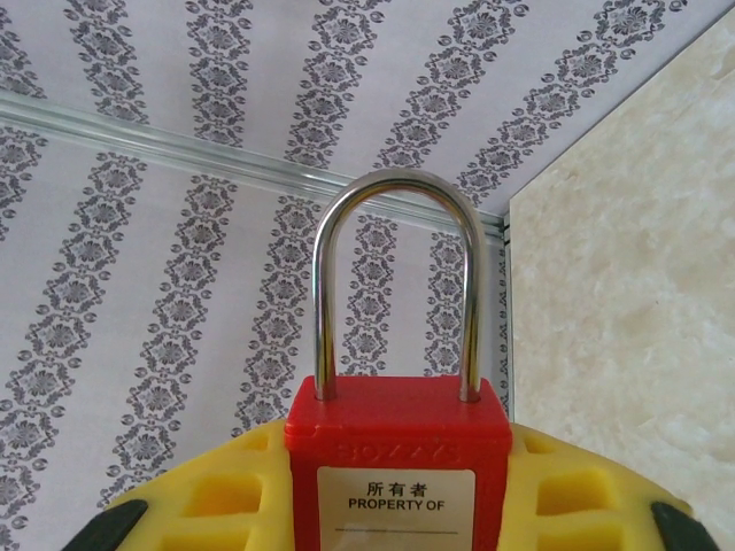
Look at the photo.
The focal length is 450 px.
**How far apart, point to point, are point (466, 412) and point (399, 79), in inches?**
Around 21.4 in.

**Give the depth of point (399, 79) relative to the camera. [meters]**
Around 0.551 m.

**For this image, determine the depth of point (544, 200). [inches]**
Around 25.9 in.

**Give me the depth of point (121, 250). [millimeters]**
Around 628 mm.

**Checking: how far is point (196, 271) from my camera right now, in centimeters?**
Around 65.0 cm.

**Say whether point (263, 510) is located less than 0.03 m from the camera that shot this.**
No.

